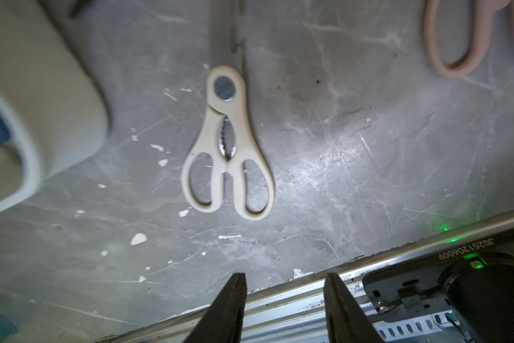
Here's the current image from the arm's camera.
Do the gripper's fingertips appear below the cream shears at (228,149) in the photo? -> Yes.
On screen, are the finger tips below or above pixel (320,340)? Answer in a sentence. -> In the image, the finger tips are above pixel (320,340).
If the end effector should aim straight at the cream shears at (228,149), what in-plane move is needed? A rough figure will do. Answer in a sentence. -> To aim the arm at the cream shears at (228,149), jog it 2 inches to the left and 1 inch up.
